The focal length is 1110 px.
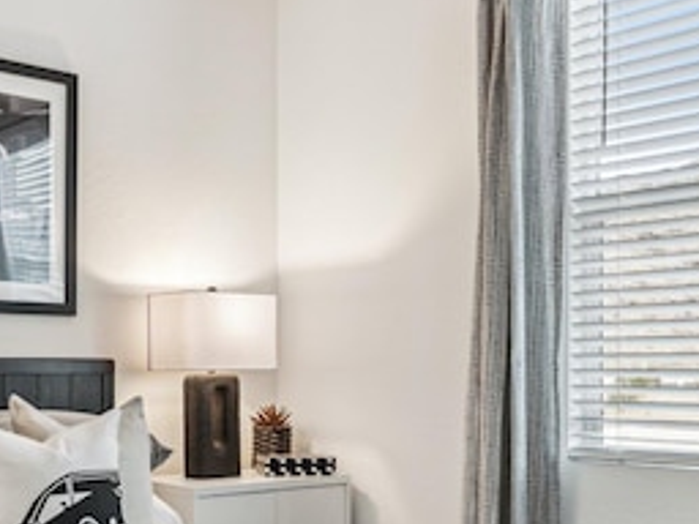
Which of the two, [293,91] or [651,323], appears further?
[293,91]

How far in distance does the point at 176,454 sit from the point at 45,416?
94cm

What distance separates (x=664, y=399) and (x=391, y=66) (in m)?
1.51

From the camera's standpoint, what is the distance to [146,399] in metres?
3.88

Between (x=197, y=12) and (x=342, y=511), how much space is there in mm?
1914

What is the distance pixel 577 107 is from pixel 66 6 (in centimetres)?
168

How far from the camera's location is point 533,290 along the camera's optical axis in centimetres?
347

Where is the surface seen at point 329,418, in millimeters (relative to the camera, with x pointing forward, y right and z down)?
(4154, -80, 586)

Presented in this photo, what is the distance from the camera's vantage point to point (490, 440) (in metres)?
3.44

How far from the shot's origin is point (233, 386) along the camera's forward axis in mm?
3878

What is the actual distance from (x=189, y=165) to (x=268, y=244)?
482mm

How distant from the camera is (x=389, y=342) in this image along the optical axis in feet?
13.0

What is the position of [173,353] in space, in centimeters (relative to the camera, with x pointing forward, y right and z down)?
(370, -59, 31)

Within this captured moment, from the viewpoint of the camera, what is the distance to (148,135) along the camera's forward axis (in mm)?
3963

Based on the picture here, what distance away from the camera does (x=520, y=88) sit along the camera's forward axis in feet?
11.6

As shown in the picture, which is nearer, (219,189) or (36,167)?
(36,167)

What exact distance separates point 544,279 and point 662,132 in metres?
0.52

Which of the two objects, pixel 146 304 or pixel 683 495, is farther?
pixel 146 304

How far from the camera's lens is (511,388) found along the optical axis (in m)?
3.44

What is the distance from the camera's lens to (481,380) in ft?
11.5

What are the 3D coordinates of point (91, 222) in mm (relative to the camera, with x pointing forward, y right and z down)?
(3744, -885, -139)
